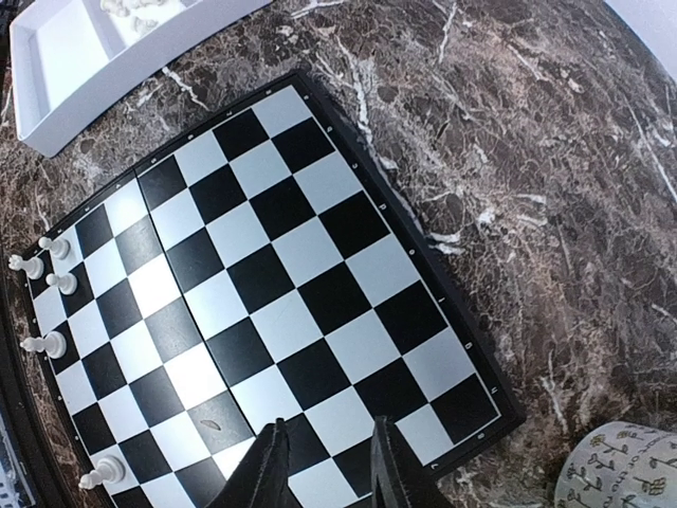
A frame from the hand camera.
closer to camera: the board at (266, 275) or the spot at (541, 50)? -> the board at (266, 275)
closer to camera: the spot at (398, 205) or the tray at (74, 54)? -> the spot at (398, 205)
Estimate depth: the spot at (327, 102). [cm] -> 23 cm
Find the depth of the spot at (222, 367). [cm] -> 20 cm
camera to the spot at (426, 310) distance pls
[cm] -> 20 cm
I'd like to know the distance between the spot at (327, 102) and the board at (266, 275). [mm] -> 123 mm
